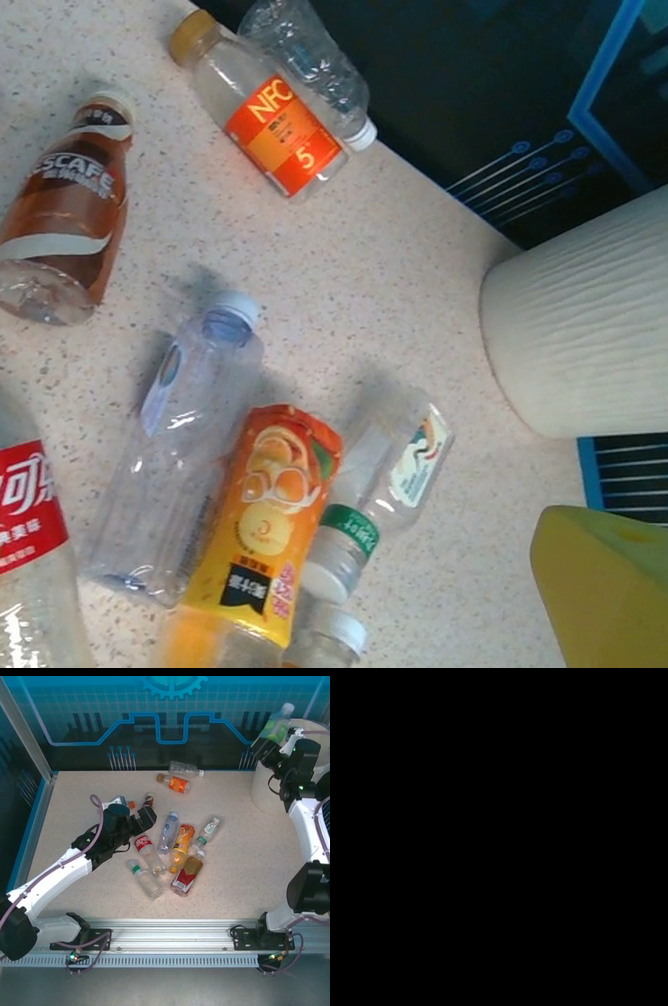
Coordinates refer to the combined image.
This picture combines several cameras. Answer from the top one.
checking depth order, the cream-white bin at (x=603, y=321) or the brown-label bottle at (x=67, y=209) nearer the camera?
the brown-label bottle

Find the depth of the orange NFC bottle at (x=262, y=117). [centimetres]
around 39.7 centimetres

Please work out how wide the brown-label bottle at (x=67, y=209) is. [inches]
around 2.1 inches

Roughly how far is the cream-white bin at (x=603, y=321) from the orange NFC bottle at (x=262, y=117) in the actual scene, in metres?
around 0.363 metres

